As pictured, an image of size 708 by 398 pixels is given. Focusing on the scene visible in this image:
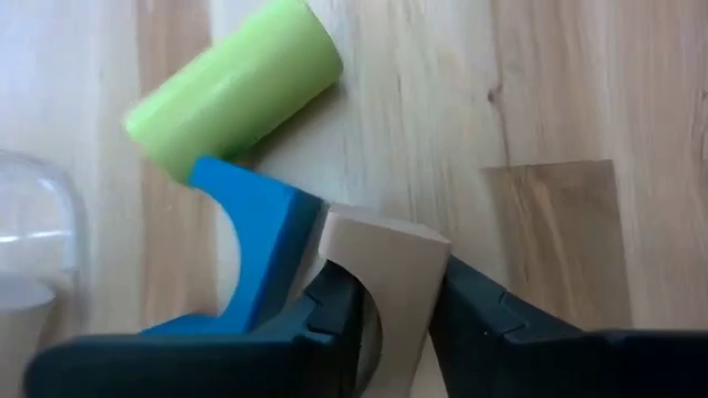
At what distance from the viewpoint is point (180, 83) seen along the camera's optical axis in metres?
0.100

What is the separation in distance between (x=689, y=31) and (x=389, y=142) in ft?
0.332

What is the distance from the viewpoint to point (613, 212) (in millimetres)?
111

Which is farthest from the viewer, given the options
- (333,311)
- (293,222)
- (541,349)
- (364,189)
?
(364,189)

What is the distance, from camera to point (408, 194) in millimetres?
117

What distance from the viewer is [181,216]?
124mm

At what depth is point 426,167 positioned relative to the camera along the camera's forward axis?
11.8 cm

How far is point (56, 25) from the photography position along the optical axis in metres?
0.134

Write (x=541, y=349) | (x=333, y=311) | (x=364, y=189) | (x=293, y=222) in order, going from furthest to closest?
(x=364, y=189)
(x=293, y=222)
(x=333, y=311)
(x=541, y=349)

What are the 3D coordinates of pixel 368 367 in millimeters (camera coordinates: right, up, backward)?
(3, -39, -84)

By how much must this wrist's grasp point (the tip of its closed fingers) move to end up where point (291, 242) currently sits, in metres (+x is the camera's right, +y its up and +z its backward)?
(-0.028, 0.008, 0.012)

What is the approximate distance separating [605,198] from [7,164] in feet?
0.683

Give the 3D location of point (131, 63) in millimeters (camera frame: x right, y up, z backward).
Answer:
(-83, 51, -130)

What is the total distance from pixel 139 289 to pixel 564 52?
164 millimetres

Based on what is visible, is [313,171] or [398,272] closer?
[398,272]

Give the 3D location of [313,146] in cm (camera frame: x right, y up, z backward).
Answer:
(-1.5, 1.9, -12.2)

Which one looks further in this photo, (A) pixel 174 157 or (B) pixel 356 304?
(A) pixel 174 157

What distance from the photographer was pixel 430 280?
0.265ft

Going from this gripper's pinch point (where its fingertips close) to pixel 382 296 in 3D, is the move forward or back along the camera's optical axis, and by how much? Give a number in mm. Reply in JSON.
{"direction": "back", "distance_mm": 28}

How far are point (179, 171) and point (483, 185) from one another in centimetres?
9.2

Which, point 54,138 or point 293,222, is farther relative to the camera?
point 54,138

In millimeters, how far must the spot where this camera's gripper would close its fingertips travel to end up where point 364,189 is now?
26

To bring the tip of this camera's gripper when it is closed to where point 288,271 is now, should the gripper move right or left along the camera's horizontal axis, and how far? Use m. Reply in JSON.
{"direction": "left", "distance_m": 0.030}

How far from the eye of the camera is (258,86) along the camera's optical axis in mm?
98

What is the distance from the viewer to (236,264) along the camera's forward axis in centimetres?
12.1
